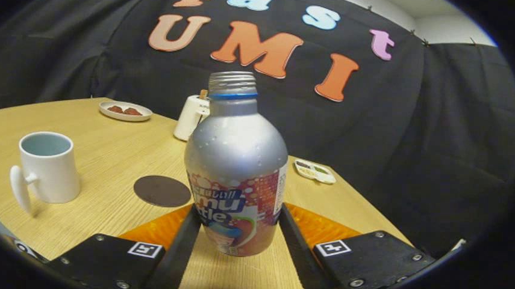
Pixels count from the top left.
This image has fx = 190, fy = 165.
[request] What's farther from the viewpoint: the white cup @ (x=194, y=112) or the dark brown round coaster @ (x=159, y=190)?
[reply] the white cup
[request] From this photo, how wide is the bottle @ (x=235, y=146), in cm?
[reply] 6 cm
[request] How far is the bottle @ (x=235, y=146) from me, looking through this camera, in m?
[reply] 0.11 m
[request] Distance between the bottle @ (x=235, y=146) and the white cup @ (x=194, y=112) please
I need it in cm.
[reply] 54 cm
